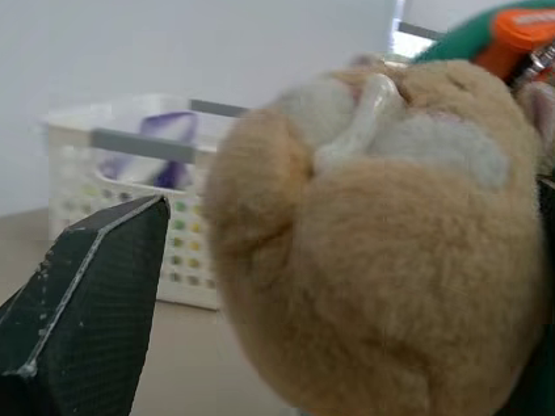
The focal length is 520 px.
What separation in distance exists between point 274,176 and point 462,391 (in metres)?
0.045

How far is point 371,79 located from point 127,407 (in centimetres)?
7.5

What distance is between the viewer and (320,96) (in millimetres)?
108

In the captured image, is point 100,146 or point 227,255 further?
point 100,146

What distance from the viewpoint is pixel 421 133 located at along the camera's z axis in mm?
90

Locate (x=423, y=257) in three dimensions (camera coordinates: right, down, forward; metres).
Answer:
(0.021, 0.007, 0.074)

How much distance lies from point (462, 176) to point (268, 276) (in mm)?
36

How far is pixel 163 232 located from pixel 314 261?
0.029m

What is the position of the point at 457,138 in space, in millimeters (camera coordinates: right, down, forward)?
(31, -12, 88)

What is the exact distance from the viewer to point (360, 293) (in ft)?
0.256

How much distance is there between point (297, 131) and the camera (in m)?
0.102

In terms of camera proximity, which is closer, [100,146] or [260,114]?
[260,114]

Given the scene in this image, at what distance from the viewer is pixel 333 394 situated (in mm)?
83

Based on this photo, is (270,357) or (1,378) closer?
(1,378)

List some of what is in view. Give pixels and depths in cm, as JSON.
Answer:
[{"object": "bear charm", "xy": [385, 244], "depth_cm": 7.5}]

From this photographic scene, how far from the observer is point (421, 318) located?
2.93 inches

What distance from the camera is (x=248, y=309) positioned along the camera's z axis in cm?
9.3

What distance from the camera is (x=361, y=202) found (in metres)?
0.078
